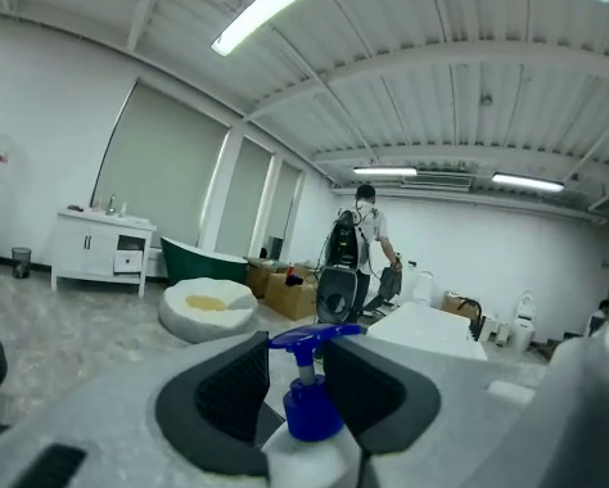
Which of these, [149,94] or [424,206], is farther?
[424,206]

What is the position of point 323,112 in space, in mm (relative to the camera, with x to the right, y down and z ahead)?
(289, -1932, 2515)

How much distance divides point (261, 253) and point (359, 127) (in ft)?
9.084

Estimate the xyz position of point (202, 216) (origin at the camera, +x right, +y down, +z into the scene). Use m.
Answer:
(-1.557, -0.419, 2.728)

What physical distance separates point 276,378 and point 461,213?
4.459 meters

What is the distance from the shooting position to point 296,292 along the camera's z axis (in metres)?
2.404

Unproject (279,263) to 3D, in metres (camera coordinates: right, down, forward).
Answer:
(-0.417, 0.334, 3.213)

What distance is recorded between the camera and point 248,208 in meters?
3.301

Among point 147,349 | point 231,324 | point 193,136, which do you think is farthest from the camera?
point 193,136

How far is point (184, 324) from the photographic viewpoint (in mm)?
1353

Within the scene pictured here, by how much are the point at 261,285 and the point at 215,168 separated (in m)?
1.934

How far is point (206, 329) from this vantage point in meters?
1.373

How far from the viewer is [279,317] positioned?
2.331 m

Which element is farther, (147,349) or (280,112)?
(280,112)

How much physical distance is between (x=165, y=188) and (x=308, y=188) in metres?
2.973

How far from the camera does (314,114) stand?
103.39 inches

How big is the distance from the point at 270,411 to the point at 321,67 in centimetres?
264.1

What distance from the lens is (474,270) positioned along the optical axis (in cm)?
322.3

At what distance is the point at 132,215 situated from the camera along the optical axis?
76.80 inches

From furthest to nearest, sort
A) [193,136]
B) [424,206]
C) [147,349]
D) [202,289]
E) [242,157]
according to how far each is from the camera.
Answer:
[424,206], [242,157], [193,136], [202,289], [147,349]

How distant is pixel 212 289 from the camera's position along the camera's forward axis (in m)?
1.938

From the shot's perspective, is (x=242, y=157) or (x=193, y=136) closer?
(x=193, y=136)

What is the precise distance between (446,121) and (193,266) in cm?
360.0
